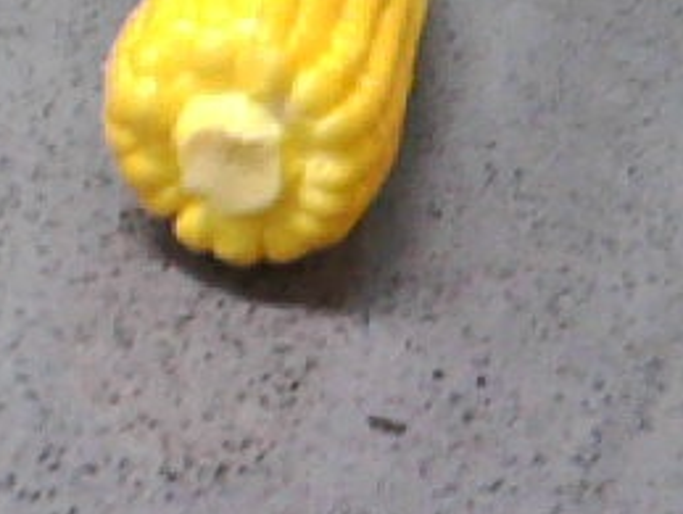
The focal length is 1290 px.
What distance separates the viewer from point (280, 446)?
193 millimetres

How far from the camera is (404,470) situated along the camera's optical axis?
19.5cm

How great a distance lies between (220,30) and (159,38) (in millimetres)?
11

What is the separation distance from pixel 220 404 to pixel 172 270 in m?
0.034

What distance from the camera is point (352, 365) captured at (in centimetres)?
21.2

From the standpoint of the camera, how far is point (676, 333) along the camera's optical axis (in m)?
0.243

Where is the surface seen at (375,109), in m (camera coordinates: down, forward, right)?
(-0.024, 0.207, 0.005)

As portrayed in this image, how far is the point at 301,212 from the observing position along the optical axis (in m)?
0.210

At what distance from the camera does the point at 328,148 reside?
0.205 metres

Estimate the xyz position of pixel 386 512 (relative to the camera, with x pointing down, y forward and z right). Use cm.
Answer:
(3.7, 18.7, 0.6)

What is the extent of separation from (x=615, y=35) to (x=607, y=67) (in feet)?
0.068

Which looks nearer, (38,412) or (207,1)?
(38,412)

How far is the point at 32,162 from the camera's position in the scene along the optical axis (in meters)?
0.238

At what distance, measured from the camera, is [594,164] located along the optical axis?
29.0 centimetres

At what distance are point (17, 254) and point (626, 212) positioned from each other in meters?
0.130

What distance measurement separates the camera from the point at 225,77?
200mm

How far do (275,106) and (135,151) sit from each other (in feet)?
0.085

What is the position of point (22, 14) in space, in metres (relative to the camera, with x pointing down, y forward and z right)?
(-0.053, 0.283, -0.070)

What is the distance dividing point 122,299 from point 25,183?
0.118ft

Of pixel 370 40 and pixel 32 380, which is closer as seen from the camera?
pixel 32 380
